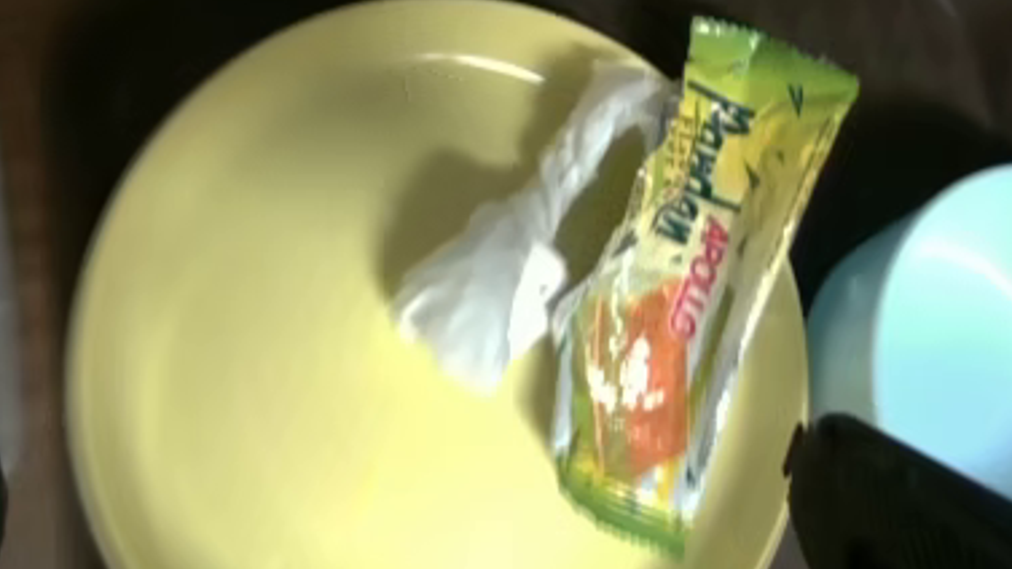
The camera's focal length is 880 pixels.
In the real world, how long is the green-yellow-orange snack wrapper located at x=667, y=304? 0.131 m
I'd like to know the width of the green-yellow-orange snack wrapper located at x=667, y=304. 0.042 m
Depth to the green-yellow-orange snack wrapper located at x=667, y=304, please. 0.227 m
